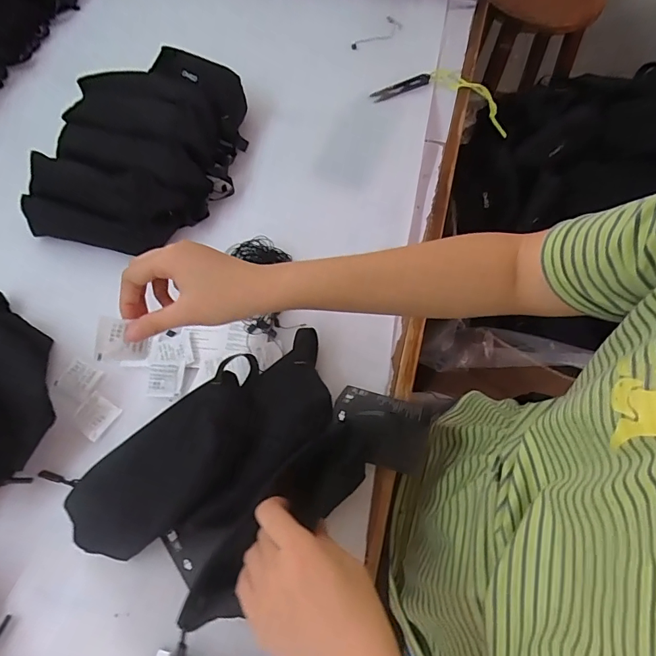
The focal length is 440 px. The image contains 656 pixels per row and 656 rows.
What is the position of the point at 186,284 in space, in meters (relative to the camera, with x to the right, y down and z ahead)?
(-0.107, -0.033, 0.330)

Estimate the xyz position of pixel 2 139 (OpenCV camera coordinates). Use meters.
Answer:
(-0.469, -0.272, 0.630)

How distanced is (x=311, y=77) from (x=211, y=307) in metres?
0.618

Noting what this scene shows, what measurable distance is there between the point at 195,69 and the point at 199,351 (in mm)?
407

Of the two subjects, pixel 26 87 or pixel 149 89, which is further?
pixel 26 87

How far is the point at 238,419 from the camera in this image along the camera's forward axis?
418mm

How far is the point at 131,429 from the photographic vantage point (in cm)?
45.1

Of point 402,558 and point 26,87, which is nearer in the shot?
point 402,558

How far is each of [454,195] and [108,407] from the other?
63.2 centimetres

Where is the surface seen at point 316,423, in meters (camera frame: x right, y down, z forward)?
(-0.011, 0.089, 0.408)

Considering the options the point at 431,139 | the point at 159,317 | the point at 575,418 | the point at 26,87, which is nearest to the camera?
the point at 575,418

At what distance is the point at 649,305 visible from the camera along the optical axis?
10.04 inches

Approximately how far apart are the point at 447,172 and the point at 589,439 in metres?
0.425

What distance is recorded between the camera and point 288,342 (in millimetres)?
482

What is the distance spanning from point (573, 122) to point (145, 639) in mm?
934

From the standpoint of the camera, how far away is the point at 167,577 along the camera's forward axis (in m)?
0.394

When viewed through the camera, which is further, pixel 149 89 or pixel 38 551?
pixel 149 89

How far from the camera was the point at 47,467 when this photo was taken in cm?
43.5

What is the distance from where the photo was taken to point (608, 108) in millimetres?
761

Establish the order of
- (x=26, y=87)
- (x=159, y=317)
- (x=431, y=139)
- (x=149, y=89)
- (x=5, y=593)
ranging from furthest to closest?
(x=26, y=87), (x=431, y=139), (x=149, y=89), (x=5, y=593), (x=159, y=317)

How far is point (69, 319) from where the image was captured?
1.664 ft

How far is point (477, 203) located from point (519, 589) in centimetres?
63.5

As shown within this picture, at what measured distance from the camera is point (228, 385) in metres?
0.436
